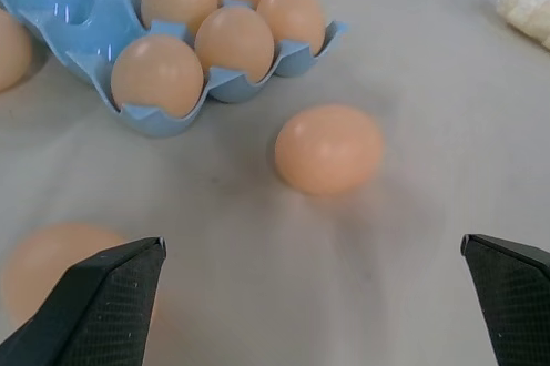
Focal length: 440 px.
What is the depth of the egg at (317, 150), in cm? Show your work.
True size: about 4.8 cm
Opposite edges: (275, 150), (383, 150)
Apparent size = 383 - 275 = 108 px
Depth = focal length * true size / apparent size = 440 * 4.8 / 108 = 19.6 cm
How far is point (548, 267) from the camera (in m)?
0.07
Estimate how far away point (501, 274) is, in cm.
8.7
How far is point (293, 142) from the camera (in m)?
0.19
